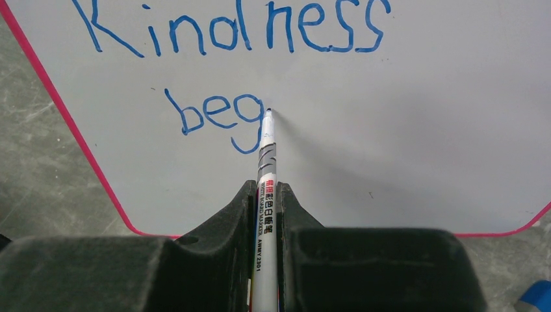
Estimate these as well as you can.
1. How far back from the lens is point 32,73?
About 347mm from the camera.
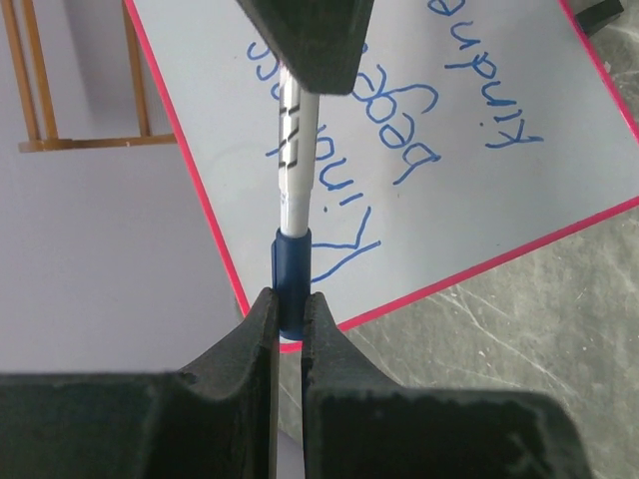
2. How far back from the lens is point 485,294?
About 441mm from the camera.
